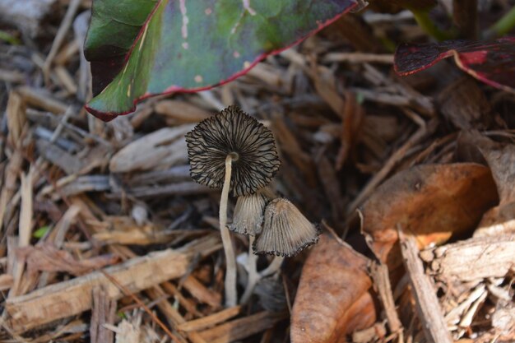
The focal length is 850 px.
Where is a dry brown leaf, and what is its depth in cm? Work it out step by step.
Position in the image: (427, 206)
Edges: (364, 232), (491, 179)
Apparent size = √((491 - 364)² + (232 - 179)²) = 138 px
Real size ≈ 4.6 cm
Depth = focal length · real size / apparent size = 850 · 4.6 / 138 = 28.3 cm
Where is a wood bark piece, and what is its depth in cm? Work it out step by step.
Position in the image: (85, 285)
Edges: (7, 318), (218, 244)
Apparent size = √((218 - 7)² + (318 - 244)²) = 224 px
Real size ≈ 7.7 cm
Depth = focal length · real size / apparent size = 850 · 7.7 / 224 = 29.2 cm
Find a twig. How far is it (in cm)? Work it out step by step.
Position in the image: (387, 169)
Edges: (346, 213), (424, 127)
Apparent size = √((424 - 346)² + (213 - 127)²) = 116 px
Real size ≈ 4.3 cm
Depth = focal length · real size / apparent size = 850 · 4.3 / 116 = 31.5 cm
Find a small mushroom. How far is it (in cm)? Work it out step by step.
Position in the image: (232, 167)
Edges: (230, 305), (232, 106)
Apparent size = √((232 - 230)² + (305 - 106)²) = 199 px
Real size ≈ 6.1 cm
Depth = focal length · real size / apparent size = 850 · 6.1 / 199 = 26.1 cm
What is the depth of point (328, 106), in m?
0.34
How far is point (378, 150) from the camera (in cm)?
33.4
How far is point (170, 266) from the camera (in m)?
0.30
